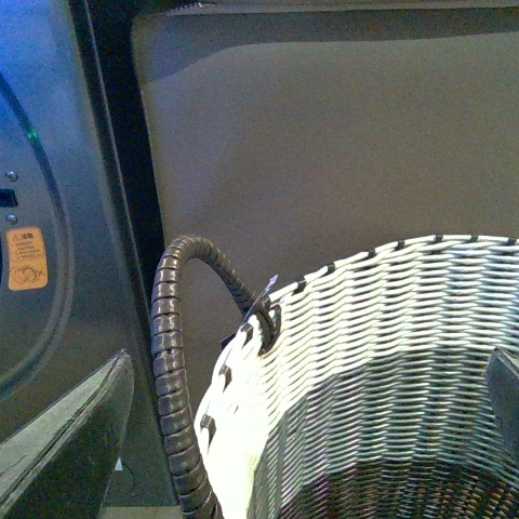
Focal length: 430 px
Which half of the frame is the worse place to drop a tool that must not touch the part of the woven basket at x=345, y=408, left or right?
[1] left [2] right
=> [2]
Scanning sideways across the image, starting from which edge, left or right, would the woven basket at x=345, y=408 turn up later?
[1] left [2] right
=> [1]
